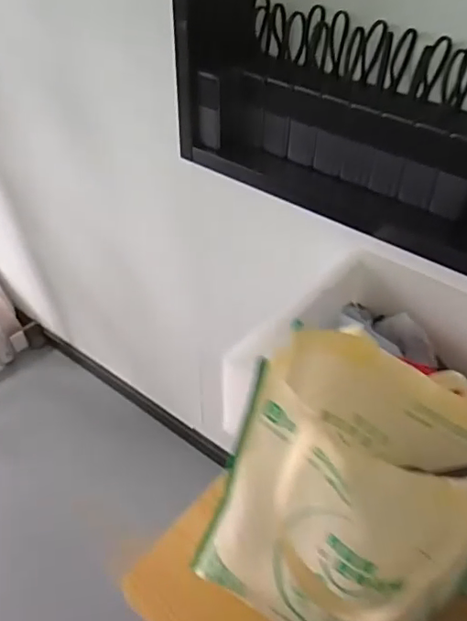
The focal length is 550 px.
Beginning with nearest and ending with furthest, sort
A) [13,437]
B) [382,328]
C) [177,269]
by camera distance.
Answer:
[382,328] < [177,269] < [13,437]

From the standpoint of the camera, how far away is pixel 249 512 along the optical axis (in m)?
0.535

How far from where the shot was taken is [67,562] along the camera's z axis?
184.8cm

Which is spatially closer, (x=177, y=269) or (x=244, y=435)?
(x=244, y=435)

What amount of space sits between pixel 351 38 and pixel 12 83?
29.73 inches

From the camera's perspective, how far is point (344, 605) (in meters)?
0.448

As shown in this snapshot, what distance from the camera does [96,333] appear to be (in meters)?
1.624

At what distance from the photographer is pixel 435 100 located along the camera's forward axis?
0.837 m

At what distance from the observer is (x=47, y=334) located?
1822mm

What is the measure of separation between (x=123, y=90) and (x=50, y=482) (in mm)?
1312

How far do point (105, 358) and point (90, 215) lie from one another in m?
0.500

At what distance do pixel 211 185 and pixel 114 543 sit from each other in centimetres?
138.1

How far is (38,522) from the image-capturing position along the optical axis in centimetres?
183.4

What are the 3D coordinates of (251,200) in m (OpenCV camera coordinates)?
(0.034, -0.203, 1.041)

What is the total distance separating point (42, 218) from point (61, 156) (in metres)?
0.220

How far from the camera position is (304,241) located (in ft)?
3.229

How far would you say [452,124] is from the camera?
84.4 cm

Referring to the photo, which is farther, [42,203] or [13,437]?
[13,437]

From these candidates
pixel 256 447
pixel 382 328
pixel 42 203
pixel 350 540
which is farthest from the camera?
pixel 42 203

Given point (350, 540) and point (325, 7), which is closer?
point (350, 540)

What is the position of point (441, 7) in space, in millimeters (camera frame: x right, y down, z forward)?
(302, -438, 813)

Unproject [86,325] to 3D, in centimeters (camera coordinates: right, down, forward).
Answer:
(-42.5, 4.5, 162.4)

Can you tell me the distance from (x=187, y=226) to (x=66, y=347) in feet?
2.734
